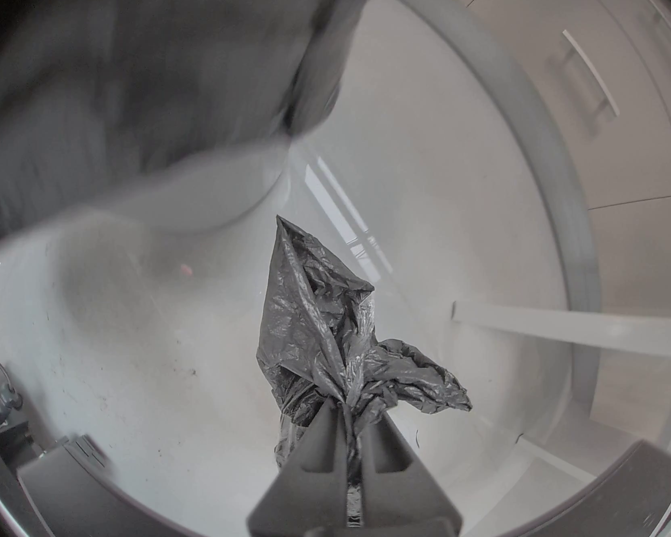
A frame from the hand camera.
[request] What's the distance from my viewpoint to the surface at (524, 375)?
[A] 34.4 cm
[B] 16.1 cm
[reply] A
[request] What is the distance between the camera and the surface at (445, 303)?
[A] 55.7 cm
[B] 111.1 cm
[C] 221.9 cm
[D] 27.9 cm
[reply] D
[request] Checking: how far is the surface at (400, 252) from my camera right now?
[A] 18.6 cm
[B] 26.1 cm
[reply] B
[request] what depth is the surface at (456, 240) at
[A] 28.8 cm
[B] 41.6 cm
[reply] A
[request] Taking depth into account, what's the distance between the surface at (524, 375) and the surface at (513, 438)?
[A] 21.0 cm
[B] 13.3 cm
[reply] A
